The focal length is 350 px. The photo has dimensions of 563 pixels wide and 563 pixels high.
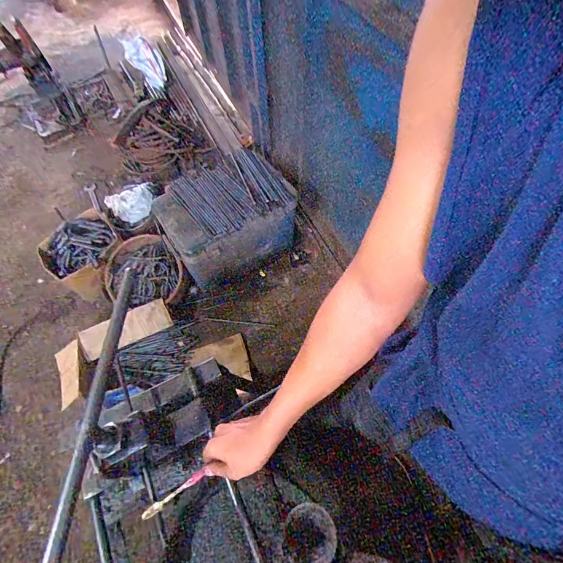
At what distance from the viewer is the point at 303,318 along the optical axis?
1.553m

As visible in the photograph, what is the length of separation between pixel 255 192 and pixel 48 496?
1317 millimetres

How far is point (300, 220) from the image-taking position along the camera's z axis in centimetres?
143.6

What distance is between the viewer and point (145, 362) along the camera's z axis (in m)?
1.334

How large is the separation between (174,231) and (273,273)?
1.516 ft

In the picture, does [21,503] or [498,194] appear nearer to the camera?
[498,194]

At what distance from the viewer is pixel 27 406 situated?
138.8cm

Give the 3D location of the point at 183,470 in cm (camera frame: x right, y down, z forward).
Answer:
(-17.5, 33.7, 62.0)

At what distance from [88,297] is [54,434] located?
1.793 ft

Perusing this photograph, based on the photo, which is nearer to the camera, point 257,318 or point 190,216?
point 190,216

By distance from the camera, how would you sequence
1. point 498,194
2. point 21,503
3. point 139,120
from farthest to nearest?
point 139,120 → point 21,503 → point 498,194

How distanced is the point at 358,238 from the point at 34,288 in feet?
5.055

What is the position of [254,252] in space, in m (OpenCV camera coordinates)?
(-0.111, -0.118, 1.407)

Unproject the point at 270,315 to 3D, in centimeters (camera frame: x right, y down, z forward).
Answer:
(-4.7, 14.9, 152.0)

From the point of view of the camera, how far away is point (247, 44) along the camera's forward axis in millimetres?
1004

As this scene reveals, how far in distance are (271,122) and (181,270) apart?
68.0 cm

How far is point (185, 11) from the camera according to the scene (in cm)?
208.4

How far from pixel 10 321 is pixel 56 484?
0.788 metres

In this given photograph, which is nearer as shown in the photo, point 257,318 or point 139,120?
point 257,318

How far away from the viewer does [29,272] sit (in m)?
1.728

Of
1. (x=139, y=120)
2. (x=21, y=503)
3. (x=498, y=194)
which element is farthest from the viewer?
(x=139, y=120)

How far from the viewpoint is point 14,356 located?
4.975 feet

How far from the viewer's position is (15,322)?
159.5 centimetres
